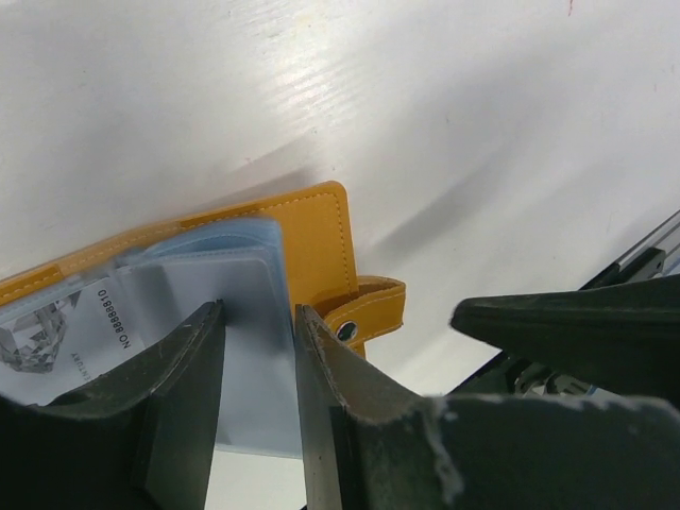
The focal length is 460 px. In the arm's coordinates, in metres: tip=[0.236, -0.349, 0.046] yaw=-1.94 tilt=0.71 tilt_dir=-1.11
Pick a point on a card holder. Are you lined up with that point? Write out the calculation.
Card holder: at (357, 302)
Going straight down, the gripper lands at: (260, 311)
Gap right in the image ~ 0.042 m
Gap up in the image ~ -0.008 m
Image right, in the arm's axes = (cos(yaw), sin(yaw)) = (cos(-1.94), sin(-1.94)) = (-0.361, -0.933)
Image up, in the arm's axes = (-sin(yaw), cos(yaw)) = (0.933, -0.361)
Move = gap right * image right + gap up * image up = 0.042 * (-0.361, -0.933) + (-0.008) * (0.933, -0.361) = (-0.023, -0.036) m
New position = tip + move = (0.236, -0.349) + (-0.023, -0.036) = (0.213, -0.385) m
Length of the move = sqrt((-0.023)**2 + (-0.036)**2) = 0.043 m
Lined up (within 0.02 m)? 0.043 >= 0.02, so no
